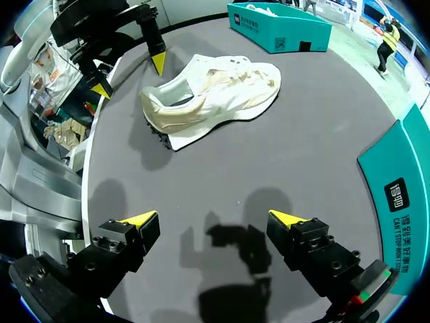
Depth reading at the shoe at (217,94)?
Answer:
roughly 221 millimetres
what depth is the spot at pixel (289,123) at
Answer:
roughly 267 millimetres
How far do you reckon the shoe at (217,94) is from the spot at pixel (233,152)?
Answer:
roughly 102 millimetres
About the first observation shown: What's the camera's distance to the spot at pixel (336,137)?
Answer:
roughly 238 millimetres
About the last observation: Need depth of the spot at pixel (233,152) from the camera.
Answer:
roughly 263 millimetres
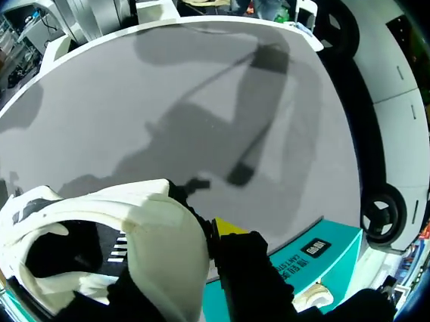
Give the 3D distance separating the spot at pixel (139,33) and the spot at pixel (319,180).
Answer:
roughly 603 millimetres
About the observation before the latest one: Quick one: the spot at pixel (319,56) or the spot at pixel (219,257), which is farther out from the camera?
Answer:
the spot at pixel (319,56)
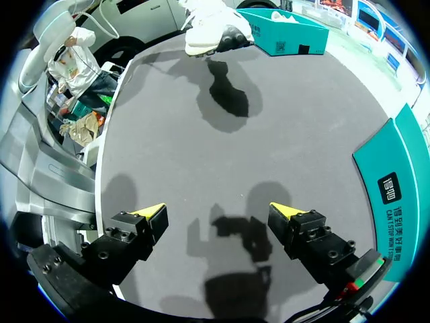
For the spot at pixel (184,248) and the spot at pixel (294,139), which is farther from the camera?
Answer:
the spot at pixel (294,139)
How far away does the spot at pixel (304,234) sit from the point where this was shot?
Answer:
roughly 63 millimetres
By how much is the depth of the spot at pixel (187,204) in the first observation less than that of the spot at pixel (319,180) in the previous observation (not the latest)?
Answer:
116 millimetres
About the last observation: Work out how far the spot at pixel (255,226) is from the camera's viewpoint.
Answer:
roughly 202 millimetres
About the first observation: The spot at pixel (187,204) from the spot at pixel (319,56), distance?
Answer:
roughly 636 millimetres
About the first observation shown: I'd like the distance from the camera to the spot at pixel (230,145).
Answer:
roughly 270 millimetres
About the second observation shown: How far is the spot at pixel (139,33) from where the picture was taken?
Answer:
roughly 275 millimetres
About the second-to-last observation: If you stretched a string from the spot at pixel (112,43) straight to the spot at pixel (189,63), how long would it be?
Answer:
roughly 219 millimetres
